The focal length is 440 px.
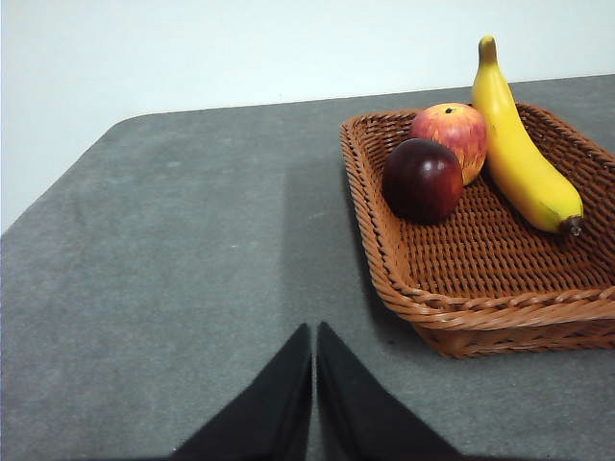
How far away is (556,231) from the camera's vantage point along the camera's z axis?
0.309m

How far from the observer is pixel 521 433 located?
0.216 m

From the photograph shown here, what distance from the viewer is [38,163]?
2.363 feet

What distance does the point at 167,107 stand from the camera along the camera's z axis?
2.269 ft

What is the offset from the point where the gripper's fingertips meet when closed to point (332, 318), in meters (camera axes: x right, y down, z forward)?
(0.011, 0.029, 0.167)

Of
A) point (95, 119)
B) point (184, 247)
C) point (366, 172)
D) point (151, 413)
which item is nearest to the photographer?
point (151, 413)

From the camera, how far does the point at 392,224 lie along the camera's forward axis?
342 mm

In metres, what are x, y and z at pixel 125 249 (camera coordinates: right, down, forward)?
(-0.163, 0.016, 0.377)

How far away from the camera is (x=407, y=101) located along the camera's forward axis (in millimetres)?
664

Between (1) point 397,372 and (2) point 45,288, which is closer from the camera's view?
(1) point 397,372

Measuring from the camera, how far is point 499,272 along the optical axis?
0.995ft

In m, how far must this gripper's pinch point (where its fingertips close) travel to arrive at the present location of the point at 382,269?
0.114

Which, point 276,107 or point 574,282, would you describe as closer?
point 574,282

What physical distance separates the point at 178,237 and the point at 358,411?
1.105ft

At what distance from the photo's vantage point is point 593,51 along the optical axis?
2.245 ft

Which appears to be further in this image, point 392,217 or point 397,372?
point 392,217

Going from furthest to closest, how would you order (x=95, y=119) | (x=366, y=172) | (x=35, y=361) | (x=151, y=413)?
1. (x=95, y=119)
2. (x=366, y=172)
3. (x=35, y=361)
4. (x=151, y=413)

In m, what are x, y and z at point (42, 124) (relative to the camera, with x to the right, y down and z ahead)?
(-0.428, -0.168, 0.690)

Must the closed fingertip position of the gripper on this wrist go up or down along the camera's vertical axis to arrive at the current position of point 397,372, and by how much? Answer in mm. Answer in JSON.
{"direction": "down", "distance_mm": 52}

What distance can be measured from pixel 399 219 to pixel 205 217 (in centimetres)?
18.2

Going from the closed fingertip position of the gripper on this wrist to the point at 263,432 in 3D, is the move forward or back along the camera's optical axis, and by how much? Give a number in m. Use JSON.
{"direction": "back", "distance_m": 0.051}

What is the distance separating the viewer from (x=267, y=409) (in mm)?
79

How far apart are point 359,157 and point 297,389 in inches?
11.13

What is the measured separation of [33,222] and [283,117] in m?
0.355

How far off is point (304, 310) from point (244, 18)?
497mm

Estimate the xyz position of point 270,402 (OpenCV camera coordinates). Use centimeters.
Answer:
(-0.8, 3.2, 8.1)

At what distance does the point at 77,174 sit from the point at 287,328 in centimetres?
37.9
